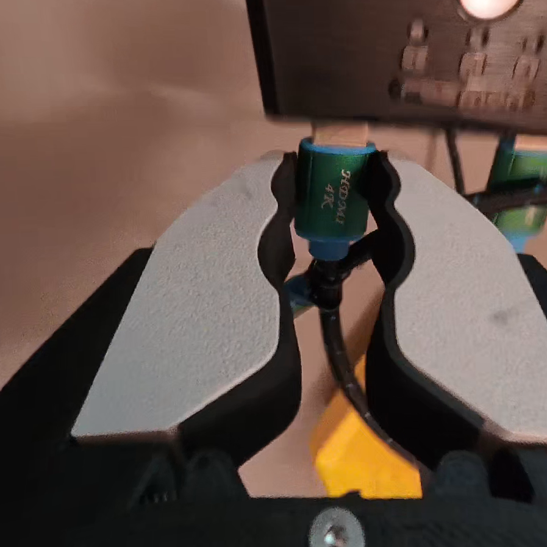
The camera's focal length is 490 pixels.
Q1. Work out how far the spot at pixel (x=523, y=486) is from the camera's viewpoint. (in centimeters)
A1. 6.2 cm

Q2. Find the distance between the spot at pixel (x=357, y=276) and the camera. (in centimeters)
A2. 38.1 cm

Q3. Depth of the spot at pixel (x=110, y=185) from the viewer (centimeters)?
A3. 31.6 cm

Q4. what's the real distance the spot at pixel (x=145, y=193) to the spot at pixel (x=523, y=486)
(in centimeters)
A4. 29.4 cm

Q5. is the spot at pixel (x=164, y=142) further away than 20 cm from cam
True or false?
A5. true

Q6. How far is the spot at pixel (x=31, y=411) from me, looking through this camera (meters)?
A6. 0.074 m

